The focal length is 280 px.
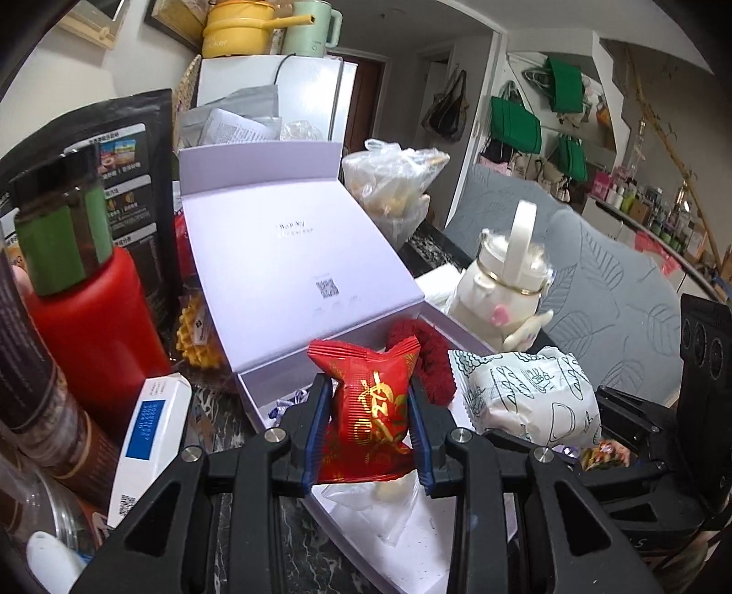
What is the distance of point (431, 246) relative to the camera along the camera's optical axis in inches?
23.78

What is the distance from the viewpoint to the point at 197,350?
9.10 inches

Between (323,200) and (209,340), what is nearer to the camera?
(209,340)

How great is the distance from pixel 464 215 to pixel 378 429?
0.941 m

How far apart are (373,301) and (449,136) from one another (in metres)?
2.109

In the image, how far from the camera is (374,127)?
3175 mm

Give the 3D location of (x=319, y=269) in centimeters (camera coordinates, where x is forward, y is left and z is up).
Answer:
(27.5, 4.5, 4.0)

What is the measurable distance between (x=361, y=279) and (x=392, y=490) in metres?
0.203

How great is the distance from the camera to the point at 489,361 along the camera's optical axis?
0.142 meters

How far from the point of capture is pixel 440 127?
5.824ft

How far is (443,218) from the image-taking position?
2046 millimetres

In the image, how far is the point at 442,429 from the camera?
8.1cm

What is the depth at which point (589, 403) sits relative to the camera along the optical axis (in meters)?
0.111

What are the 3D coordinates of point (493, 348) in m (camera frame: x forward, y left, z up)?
(0.271, -0.135, -0.041)

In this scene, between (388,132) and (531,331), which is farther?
(388,132)

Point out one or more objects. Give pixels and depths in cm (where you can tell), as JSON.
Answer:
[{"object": "white-blue pack", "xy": [150, 434], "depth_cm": 11.9}, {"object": "open lilac gift box", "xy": [256, 397]}, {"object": "green-banded jar", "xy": [87, 329]}]

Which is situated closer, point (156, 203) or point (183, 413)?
point (183, 413)

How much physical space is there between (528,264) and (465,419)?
16.7 centimetres
